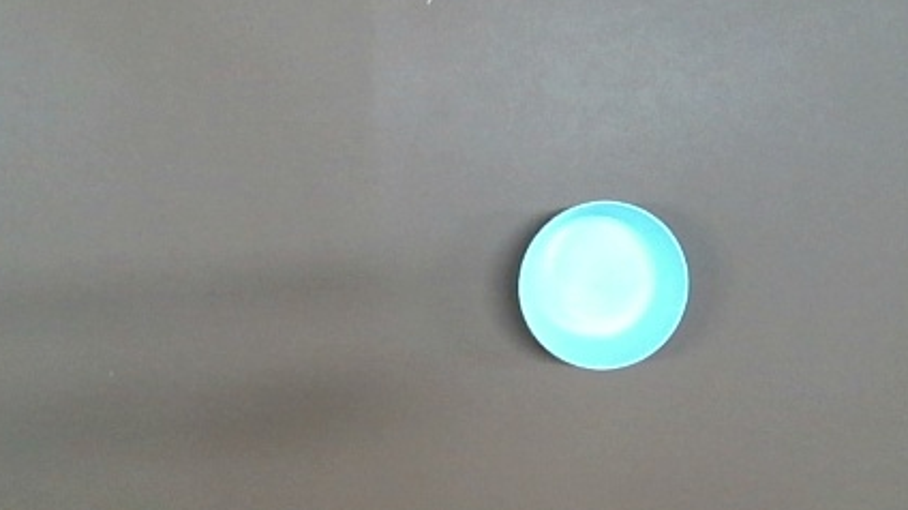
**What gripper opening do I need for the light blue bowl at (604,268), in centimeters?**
12 centimeters.

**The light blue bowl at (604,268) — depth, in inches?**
24 inches.

